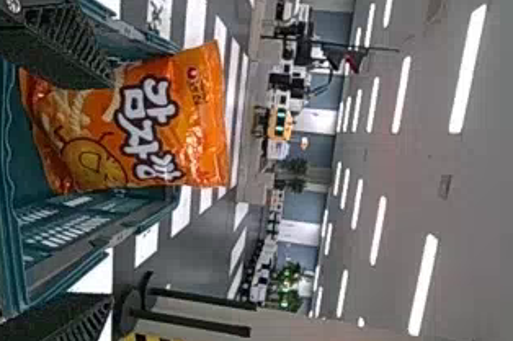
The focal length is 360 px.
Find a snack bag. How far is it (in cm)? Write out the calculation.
Position in the image: (131, 136)
Endpoints: (34, 139), (223, 113)
Span in pixels = sqrt((223 - 34)^2 + (139 - 113)^2) = 191 px
Actual span ≈ 22.0 cm
Depth = focal length * actual span / span in pixels = 360 * 22.0 / 191 = 41.5 cm
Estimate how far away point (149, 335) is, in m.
2.551
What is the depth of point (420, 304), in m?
4.019
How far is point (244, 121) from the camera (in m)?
6.326
